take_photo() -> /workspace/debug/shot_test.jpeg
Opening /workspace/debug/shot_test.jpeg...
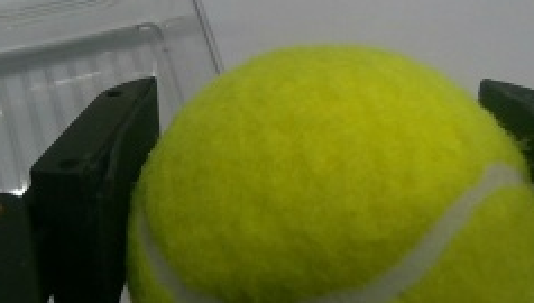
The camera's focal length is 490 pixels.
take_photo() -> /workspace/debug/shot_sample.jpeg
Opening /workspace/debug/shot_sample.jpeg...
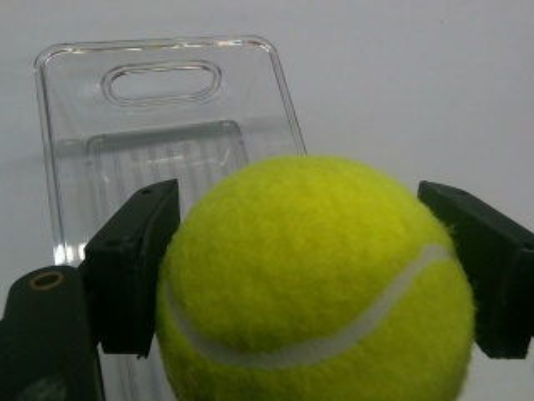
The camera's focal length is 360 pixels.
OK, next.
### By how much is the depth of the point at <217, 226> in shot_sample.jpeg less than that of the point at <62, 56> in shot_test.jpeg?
6.3 inches

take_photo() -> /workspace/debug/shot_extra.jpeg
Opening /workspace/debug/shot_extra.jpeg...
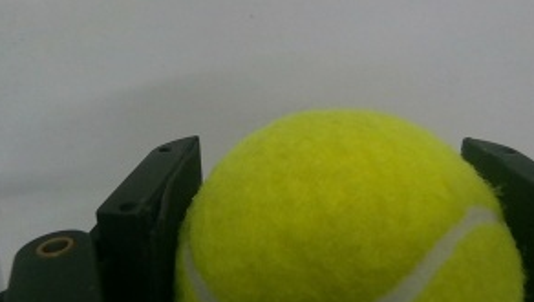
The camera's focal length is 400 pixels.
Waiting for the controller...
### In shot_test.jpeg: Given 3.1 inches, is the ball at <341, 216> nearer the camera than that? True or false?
true

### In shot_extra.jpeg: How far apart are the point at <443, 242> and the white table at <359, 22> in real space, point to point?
roughly 4.7 inches

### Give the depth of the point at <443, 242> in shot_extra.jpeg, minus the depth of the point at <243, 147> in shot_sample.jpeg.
-6.7 inches

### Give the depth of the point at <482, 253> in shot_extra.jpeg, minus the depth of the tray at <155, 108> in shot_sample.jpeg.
-6.3 inches

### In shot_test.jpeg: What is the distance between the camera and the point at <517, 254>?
roughly 2.6 inches

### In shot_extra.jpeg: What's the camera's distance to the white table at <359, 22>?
roughly 6.3 inches

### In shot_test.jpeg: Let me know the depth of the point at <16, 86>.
roughly 8.8 inches

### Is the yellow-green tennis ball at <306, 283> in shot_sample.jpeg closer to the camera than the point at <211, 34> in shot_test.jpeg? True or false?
true

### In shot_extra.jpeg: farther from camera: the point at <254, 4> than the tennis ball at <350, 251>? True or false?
true

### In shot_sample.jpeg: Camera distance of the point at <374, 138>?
roughly 10.2 inches

